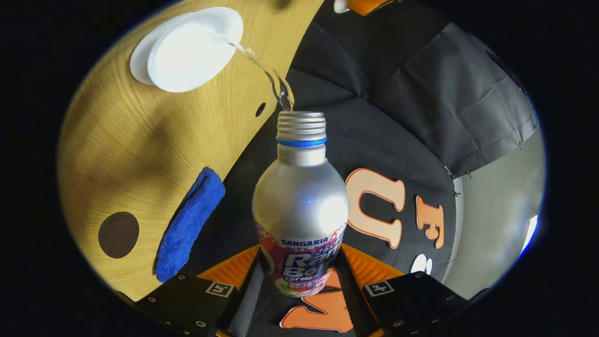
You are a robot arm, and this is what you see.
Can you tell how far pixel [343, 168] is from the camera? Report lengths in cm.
64.1 cm
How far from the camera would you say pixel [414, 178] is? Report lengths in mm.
646 mm
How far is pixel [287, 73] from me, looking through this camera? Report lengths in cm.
75.0 cm
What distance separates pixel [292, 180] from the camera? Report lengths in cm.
8.7 cm
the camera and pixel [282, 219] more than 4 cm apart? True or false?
true
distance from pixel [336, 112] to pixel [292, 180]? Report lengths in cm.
71.6 cm
